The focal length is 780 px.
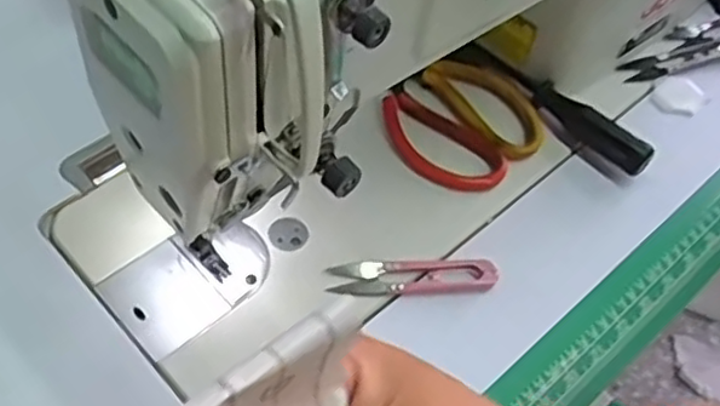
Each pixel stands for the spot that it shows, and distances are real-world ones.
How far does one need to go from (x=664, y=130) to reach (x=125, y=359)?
0.427 meters

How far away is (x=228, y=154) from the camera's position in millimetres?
321

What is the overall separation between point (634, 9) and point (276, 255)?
29.3 centimetres

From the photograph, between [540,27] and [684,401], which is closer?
[540,27]

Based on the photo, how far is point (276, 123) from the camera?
33.1 centimetres

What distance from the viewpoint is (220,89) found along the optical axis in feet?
0.956

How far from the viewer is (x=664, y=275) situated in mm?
507

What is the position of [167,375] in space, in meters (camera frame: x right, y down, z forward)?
(-0.106, 0.095, 0.421)

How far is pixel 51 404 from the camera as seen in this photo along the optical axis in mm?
401

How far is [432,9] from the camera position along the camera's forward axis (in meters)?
0.355

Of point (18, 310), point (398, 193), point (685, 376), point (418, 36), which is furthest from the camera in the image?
point (685, 376)

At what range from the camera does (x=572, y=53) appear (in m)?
0.535

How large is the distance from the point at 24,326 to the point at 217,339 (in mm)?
108

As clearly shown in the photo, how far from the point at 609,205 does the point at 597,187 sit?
16mm

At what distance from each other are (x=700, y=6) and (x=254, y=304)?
43.1cm

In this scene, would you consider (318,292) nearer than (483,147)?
Yes

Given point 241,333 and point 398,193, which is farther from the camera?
point 398,193

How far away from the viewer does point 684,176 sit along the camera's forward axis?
1.854ft

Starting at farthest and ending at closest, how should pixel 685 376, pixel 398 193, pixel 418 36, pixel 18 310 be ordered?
1. pixel 685 376
2. pixel 398 193
3. pixel 18 310
4. pixel 418 36

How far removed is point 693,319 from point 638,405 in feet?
0.606

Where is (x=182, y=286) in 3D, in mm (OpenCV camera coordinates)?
(-106, 50, 457)

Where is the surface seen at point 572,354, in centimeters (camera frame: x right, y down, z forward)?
(12.5, 8.9, 46.1)

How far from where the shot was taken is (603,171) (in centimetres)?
53.5
